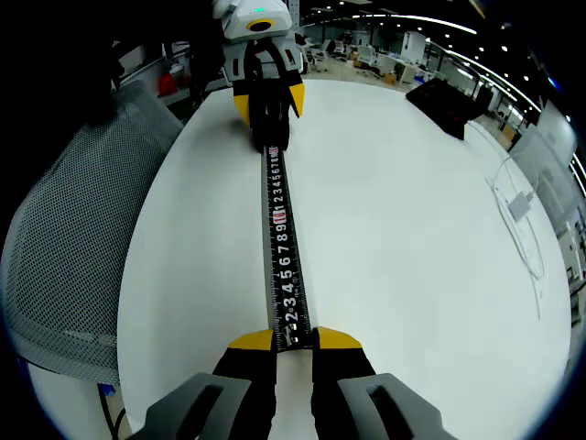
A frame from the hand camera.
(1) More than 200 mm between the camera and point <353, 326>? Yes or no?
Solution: no
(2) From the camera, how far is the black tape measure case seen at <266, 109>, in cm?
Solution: roughly 21.5 cm
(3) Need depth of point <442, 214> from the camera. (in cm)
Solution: roughly 17.1 cm
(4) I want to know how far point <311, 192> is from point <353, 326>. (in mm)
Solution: roughly 124 mm
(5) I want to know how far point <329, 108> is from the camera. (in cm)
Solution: roughly 28.6 cm
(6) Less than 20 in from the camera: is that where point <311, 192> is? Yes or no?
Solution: yes
